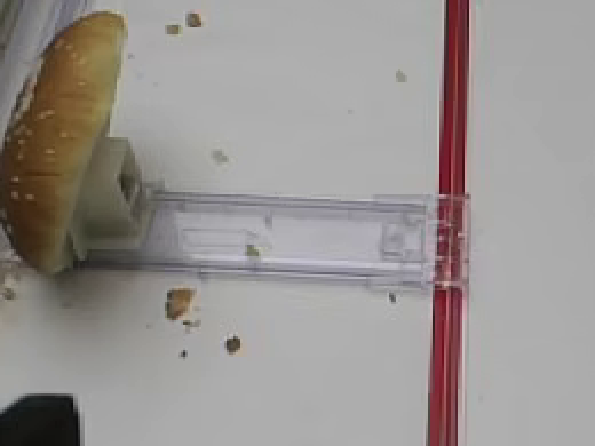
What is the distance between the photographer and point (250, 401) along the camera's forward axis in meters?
0.378

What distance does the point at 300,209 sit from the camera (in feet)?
1.384

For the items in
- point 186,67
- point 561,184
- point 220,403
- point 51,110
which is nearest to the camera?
point 51,110

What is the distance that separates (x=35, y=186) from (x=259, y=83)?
136 millimetres

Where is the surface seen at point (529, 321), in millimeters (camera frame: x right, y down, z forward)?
(82, 35, 389)

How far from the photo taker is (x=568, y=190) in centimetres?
42.0

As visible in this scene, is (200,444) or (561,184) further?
(561,184)

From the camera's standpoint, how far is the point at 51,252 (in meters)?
0.362

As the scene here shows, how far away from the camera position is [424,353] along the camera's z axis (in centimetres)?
38.4

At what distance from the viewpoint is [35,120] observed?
0.350 metres

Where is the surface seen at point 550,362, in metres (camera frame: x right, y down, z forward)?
(0.087, 0.048, 0.379)

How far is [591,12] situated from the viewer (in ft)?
1.556

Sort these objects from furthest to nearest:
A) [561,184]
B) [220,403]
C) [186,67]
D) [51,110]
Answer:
[186,67] → [561,184] → [220,403] → [51,110]

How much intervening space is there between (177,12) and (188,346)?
16.4cm

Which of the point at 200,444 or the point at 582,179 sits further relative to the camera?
the point at 582,179

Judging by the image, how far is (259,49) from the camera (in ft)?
1.545

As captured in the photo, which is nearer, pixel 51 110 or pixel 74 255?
pixel 51 110

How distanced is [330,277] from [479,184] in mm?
70

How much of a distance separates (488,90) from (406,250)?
87 millimetres

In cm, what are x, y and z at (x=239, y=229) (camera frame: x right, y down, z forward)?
(-2.1, 0.2, 41.8)

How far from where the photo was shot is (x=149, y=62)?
470mm

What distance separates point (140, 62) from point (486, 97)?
0.470 ft
